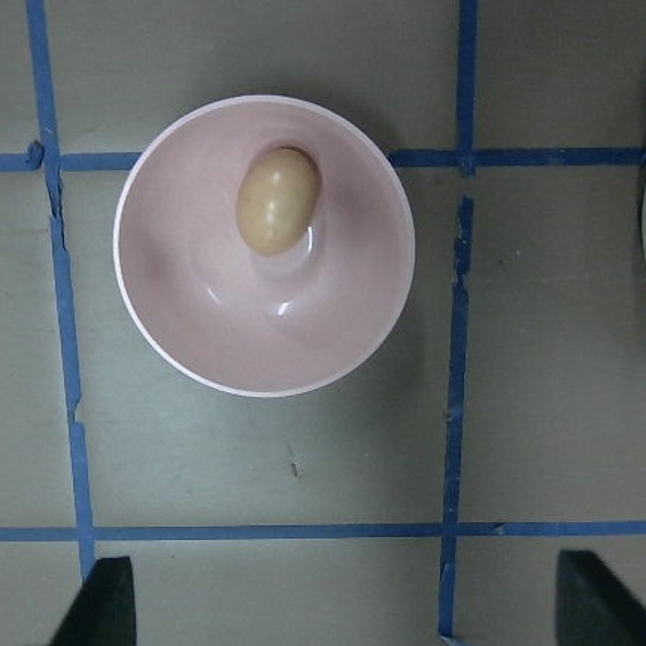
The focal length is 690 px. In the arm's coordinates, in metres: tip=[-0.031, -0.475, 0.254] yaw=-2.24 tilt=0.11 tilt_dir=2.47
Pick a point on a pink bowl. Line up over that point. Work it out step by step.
Pink bowl: pixel (257, 325)
Going straight down, the gripper lands at: (307, 332)
Offset right in the picture ≈ -0.029 m
Offset up in the picture ≈ 0.003 m
Picture right, in the arm's axes = (cos(yaw), sin(yaw)) = (cos(-2.24), sin(-2.24)) = (-0.620, -0.784)
Picture up, in the arm's axes = (-sin(yaw), cos(yaw)) = (0.784, -0.620)
Move = offset right × picture right + offset up × picture up = -0.029 × (-0.620, -0.784) + 0.003 × (0.784, -0.620) = (0.020, 0.021) m
New position = tip + move = (-0.031, -0.475) + (0.020, 0.021) = (-0.011, -0.454) m
Length of the move = √(0.020² + 0.021²) = 0.029 m
Lined up to begin with (within 0.02 m)? 0.029 ≥ 0.02, so no
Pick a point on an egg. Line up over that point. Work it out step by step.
Egg: pixel (279, 187)
Going straight down, the gripper lands at: (307, 332)
Offset right in the picture ≈ -0.015 m
Offset up in the picture ≈ 0.082 m
Picture right, in the arm's axes = (cos(yaw), sin(yaw)) = (cos(-2.24), sin(-2.24)) = (-0.620, -0.784)
Picture up, in the arm's axes = (-sin(yaw), cos(yaw)) = (0.784, -0.620)
Move = offset right × picture right + offset up × picture up = -0.015 × (-0.620, -0.784) + 0.082 × (0.784, -0.620) = (0.074, -0.039) m
New position = tip + move = (-0.031, -0.475) + (0.074, -0.039) = (0.043, -0.514) m
Length of the move = √(0.074² + (-0.039)²) = 0.084 m
Lined up to begin with (within 0.02 m)? 0.084 ≥ 0.02, so no
